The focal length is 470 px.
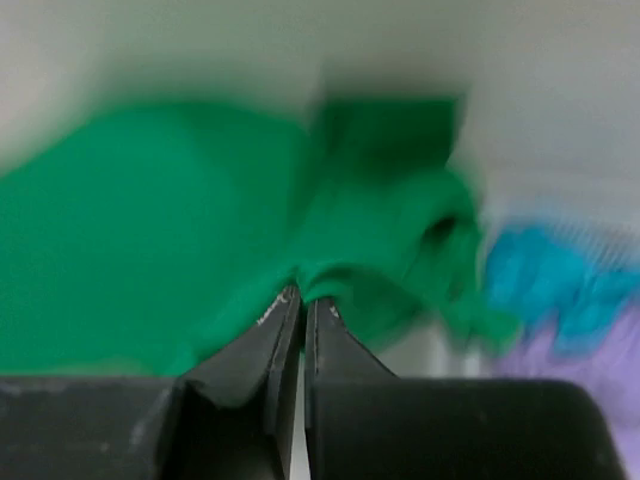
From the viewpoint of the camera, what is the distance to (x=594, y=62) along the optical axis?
440 millimetres

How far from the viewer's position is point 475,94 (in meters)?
0.492

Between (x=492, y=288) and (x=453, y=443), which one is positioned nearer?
(x=453, y=443)

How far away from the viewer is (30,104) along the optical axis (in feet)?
2.019

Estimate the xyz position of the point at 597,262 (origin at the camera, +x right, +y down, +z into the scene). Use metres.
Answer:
(0.342, 0.027, 0.567)

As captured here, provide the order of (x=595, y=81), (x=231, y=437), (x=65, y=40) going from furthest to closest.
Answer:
(x=65, y=40)
(x=595, y=81)
(x=231, y=437)

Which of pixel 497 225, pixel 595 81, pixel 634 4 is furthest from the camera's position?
pixel 497 225

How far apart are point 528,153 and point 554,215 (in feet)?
0.324

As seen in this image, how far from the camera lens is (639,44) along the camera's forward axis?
417mm

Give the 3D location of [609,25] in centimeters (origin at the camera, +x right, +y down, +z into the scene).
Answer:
(25.4, -18.8, 40.7)

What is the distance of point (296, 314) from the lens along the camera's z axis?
0.124 meters

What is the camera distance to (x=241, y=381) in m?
0.077

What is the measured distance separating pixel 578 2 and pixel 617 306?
33.6 cm

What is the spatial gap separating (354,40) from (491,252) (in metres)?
0.308

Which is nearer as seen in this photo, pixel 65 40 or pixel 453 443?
pixel 453 443

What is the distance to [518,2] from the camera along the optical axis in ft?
1.325

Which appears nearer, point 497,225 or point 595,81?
point 595,81

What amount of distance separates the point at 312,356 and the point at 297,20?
1.402 ft

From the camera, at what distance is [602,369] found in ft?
1.692

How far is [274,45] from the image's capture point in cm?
47.9

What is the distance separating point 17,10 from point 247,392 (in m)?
0.583

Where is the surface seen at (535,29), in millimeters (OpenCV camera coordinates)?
(195, -191, 421)

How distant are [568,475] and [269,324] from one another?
0.085 m
